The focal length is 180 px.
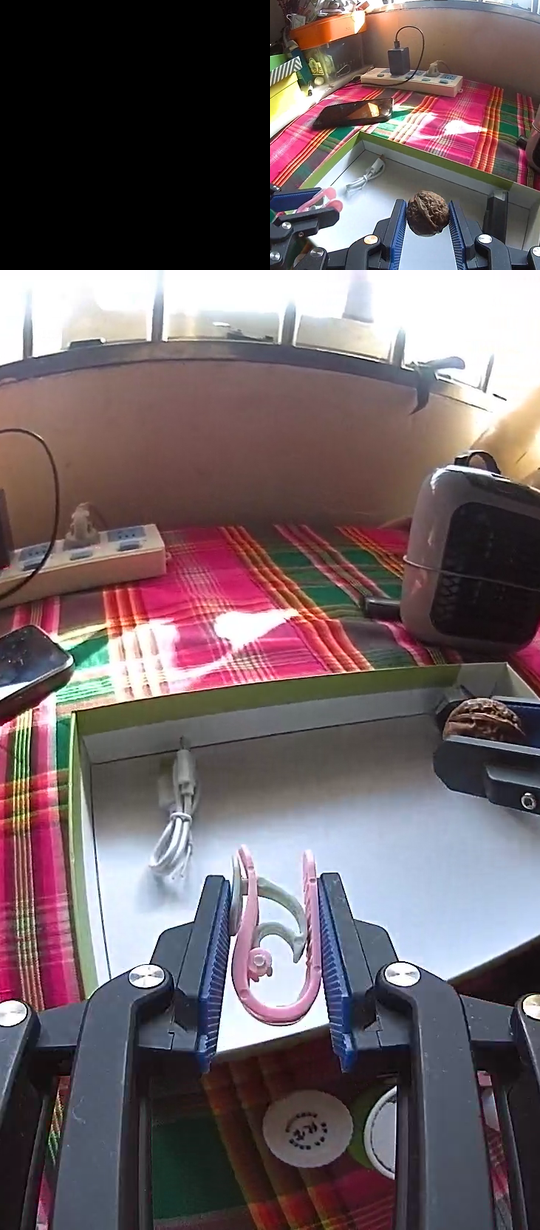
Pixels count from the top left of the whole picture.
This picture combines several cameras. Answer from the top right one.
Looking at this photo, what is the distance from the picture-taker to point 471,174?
7.02 inches

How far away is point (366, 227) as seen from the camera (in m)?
0.17

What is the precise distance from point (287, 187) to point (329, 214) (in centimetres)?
15.8

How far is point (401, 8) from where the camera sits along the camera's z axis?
46.8 centimetres

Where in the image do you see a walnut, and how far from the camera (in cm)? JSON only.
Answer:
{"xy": [428, 217], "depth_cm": 9.7}

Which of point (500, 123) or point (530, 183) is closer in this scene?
point (530, 183)

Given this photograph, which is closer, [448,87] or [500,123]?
[500,123]

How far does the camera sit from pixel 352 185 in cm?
20.5

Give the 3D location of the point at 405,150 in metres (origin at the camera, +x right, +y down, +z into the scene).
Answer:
(0.000, 0.018, 0.214)

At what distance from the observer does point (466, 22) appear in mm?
392

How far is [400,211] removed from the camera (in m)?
0.10

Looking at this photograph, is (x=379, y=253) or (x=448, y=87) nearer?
(x=379, y=253)

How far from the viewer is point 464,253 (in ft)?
0.21

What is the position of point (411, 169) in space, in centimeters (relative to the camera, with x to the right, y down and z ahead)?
(0.8, 4.4, 22.4)

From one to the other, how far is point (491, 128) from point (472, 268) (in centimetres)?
26.1

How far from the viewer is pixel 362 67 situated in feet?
2.04

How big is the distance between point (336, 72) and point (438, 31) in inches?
13.28

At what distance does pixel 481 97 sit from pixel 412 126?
0.18 meters
